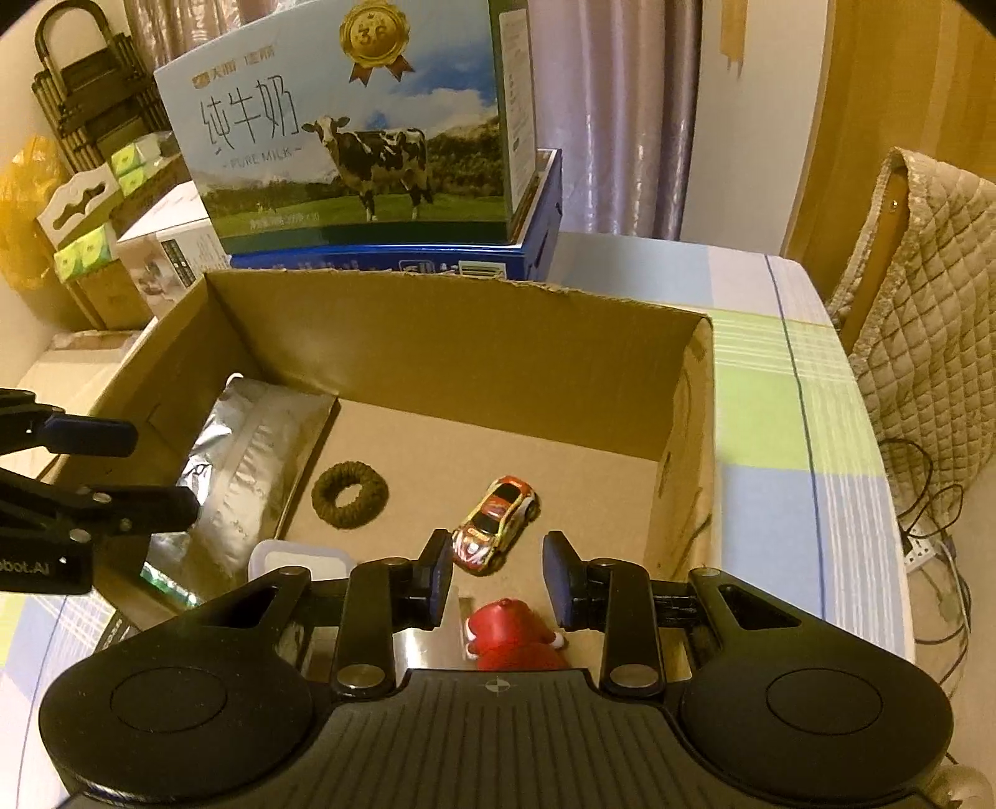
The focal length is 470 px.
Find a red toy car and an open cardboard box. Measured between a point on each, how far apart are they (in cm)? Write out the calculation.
Red toy car: pixel (494, 523), depth ≈ 26.9 cm
Open cardboard box: pixel (449, 324), depth ≈ 25.7 cm
Offset across the image ≈ 11.6 cm
Depth offset = 26.9 - 25.7 = 1.2 cm
Distance = sqrt(offset across the image^2 + depth offset^2) = sqrt(11.6^2 + 1.2^2) = 11.7 cm
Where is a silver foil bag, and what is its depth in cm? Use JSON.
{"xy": [248, 472], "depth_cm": 28.0}
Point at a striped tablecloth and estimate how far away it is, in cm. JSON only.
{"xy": [777, 435], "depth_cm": 30.7}
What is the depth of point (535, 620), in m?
0.23
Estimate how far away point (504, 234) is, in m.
0.31
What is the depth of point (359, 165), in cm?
27.6
